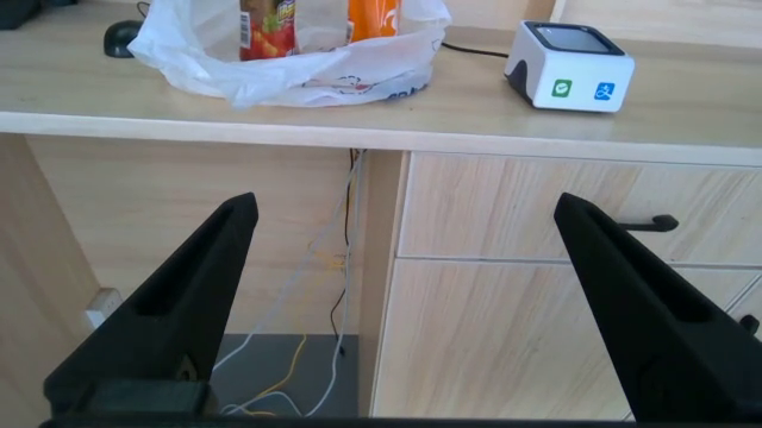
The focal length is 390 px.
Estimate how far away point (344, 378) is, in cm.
114.3
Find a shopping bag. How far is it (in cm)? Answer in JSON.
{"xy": [298, 69], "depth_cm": 30.6}
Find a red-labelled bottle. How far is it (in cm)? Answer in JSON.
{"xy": [267, 21], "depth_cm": 37.7}
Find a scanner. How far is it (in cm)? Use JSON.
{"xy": [569, 69], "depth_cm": 38.5}
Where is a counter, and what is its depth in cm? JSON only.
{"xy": [144, 119], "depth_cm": 34.0}
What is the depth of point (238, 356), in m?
1.173
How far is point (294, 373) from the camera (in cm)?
114.6
